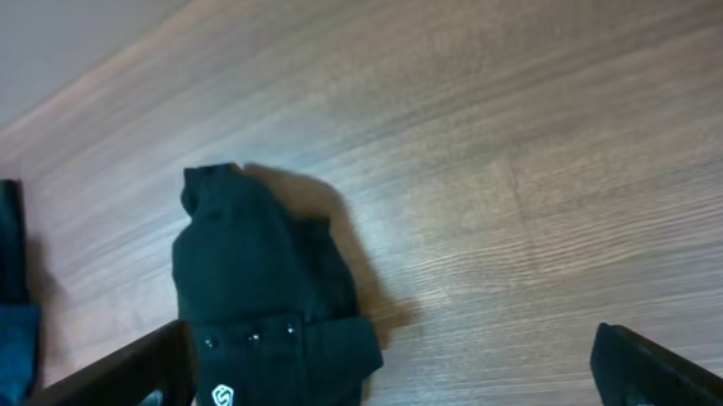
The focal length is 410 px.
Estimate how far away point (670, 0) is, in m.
0.29
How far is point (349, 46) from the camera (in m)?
0.38
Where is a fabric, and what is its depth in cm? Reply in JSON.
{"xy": [284, 337], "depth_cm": 32.4}
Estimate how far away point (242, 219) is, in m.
0.34
